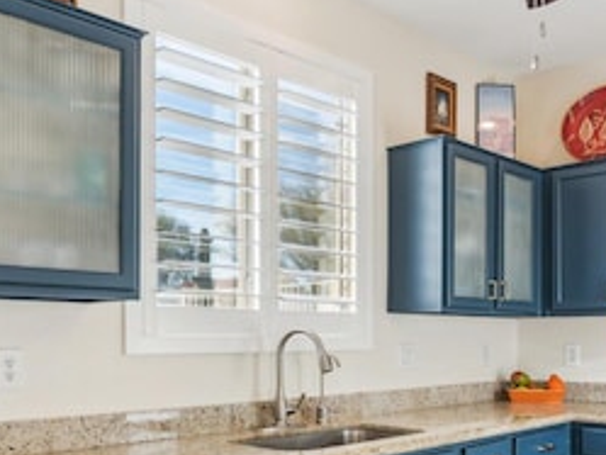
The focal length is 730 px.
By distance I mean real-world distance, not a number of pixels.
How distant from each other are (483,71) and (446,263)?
57.3 inches

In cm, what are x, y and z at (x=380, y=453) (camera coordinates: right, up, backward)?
(26, -75, -234)

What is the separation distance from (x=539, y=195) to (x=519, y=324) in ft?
2.68

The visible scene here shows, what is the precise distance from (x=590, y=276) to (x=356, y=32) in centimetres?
168

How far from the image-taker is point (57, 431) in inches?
87.5

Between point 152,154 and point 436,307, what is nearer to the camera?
point 152,154

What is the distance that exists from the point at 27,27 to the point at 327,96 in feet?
5.01

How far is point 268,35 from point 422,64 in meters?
1.05

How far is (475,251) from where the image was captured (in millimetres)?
3477

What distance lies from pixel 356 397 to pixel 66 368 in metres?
1.37

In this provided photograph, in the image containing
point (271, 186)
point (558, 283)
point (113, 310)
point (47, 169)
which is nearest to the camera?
point (47, 169)

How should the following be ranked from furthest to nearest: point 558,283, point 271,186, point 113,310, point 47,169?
point 558,283, point 271,186, point 113,310, point 47,169

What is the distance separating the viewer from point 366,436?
288 centimetres

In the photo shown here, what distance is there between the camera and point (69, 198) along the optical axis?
2.06 metres

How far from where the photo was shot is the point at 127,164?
219cm

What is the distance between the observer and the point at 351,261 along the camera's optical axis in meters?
3.31

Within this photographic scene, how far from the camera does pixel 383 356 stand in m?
3.40

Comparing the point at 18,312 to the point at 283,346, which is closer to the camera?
the point at 18,312

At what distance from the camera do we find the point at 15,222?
1944 mm

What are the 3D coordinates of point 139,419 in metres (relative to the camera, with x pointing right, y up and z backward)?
(-0.55, -0.66, -2.43)

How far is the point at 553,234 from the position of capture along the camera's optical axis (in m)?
3.91

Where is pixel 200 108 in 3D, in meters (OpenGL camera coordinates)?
(-0.37, 0.42, -2.81)
